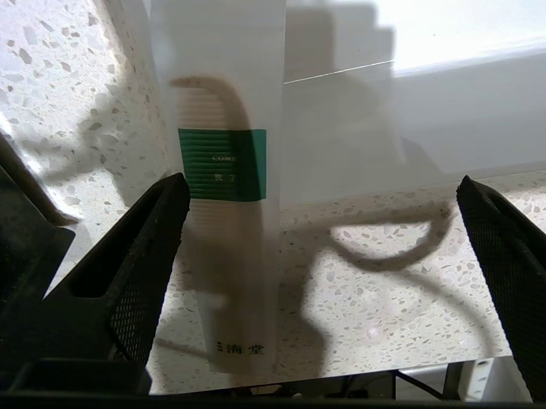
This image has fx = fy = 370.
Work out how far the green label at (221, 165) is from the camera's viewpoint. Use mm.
134
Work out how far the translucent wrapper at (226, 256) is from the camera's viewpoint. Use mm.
159
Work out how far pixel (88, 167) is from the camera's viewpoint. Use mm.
136
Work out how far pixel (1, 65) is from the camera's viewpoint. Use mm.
115
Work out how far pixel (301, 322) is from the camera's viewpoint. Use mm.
194
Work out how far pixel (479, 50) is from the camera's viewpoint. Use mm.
209
